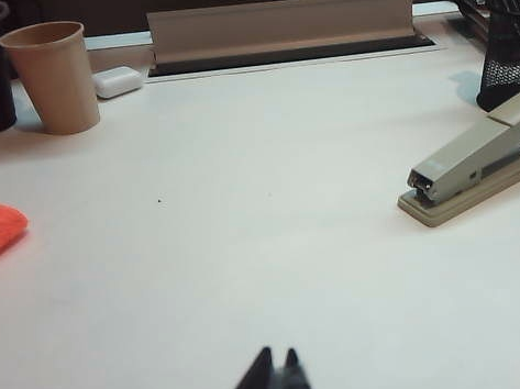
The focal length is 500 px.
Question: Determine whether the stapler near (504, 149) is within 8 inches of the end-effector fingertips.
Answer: nope

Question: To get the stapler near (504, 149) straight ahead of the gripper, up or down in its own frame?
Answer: down

